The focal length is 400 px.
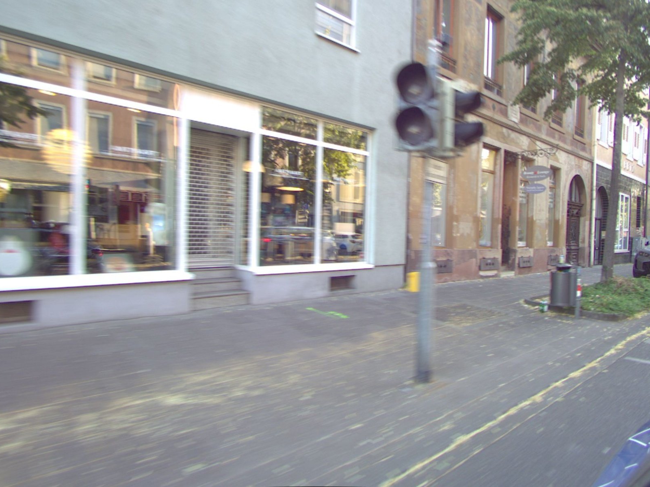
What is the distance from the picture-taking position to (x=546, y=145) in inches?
558

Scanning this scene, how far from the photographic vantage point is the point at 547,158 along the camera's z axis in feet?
46.9

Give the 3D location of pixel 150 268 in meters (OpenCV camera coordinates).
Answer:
(-2.55, 0.36, 5.84)

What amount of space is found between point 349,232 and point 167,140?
5194mm

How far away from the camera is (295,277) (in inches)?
279

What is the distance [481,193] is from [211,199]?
7833 mm

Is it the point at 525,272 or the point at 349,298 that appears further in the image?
the point at 525,272

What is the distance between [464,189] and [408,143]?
7613 mm

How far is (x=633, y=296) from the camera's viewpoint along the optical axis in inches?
327

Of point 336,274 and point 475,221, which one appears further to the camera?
point 475,221

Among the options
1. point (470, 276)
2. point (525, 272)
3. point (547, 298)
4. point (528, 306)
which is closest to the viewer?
point (528, 306)

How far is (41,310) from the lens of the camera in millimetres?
4647

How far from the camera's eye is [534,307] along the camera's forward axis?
306 inches

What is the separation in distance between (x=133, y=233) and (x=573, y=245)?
16936mm

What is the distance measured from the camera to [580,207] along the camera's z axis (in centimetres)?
1710

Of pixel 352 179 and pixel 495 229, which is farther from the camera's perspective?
pixel 495 229

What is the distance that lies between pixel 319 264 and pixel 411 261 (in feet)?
8.63

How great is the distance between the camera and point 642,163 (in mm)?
23265

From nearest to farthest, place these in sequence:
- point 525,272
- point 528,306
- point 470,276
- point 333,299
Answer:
point 333,299
point 528,306
point 470,276
point 525,272

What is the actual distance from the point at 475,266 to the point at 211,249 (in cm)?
732

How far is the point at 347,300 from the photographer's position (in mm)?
7267

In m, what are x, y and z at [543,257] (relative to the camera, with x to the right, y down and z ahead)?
(7.67, 0.48, 14.34)

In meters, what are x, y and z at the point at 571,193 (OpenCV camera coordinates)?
(10.10, -1.98, 16.74)
